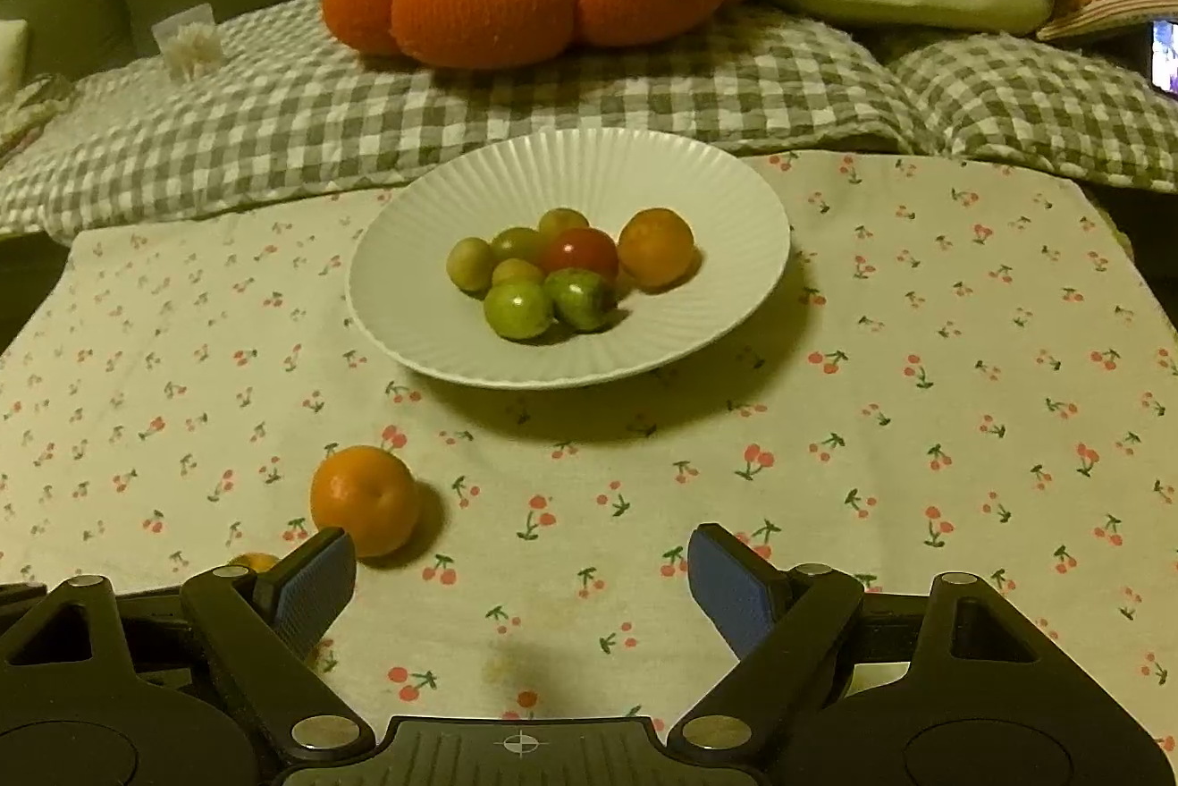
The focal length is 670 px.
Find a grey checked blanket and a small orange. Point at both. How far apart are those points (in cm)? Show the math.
Grey checked blanket: pixel (296, 119), depth ≈ 46.1 cm
Small orange: pixel (366, 491), depth ≈ 23.3 cm
Gap across the image ≈ 26.4 cm
Depth gap = 46.1 − 23.3 = 22.8 cm
Straight-line distance = √(gap across the image² + depth gap²) = √(26.4² + 22.8²) = 34.9 cm
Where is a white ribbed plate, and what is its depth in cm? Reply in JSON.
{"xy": [434, 329], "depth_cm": 29.7}
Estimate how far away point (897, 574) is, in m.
0.199
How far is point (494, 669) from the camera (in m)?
0.207
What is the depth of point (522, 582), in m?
0.230
